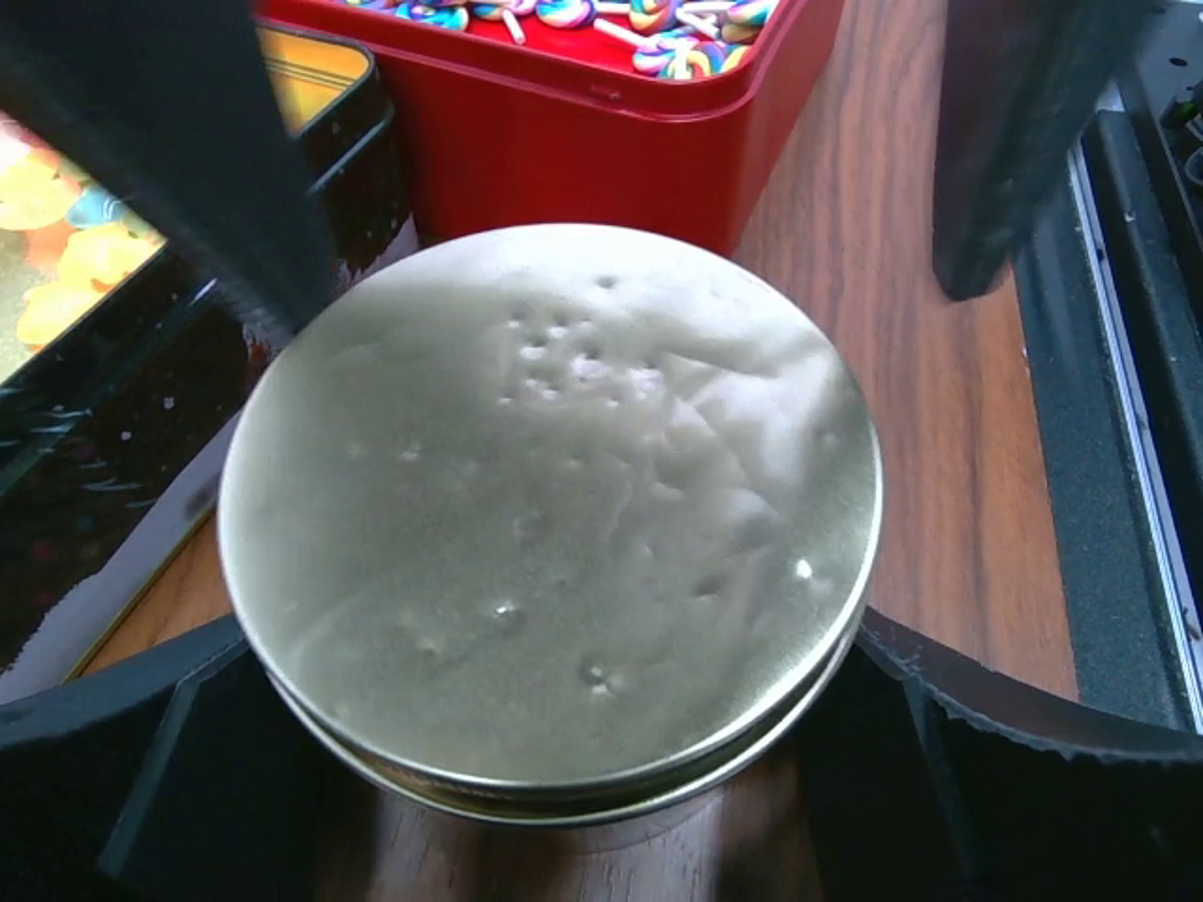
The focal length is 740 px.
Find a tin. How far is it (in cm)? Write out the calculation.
Position in the image: (551, 510)
Opposite edges: (218, 508), (880, 508)
Size in the image = 880 - 218 = 662 px
Real size ≈ 7.8 cm
Depth = focal length × real size / size in the image = 740 × 7.8 / 662 = 8.7 cm
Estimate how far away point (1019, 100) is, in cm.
6.8
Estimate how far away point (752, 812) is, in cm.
12.9
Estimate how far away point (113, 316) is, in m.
0.12
